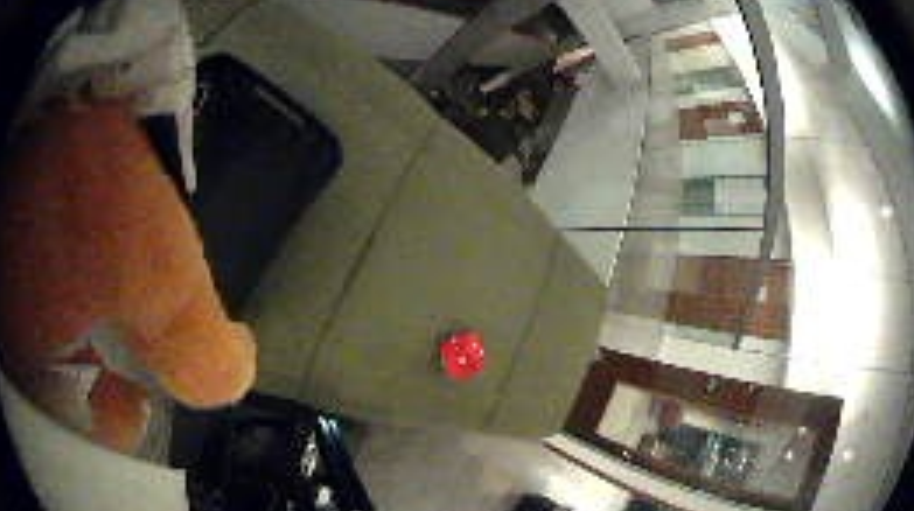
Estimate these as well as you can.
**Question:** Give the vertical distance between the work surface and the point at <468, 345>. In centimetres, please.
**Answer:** 7.1

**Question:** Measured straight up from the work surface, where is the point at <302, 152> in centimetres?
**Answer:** 1.6

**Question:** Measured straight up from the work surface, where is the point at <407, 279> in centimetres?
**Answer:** 0.0

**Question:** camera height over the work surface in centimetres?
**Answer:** 54.4

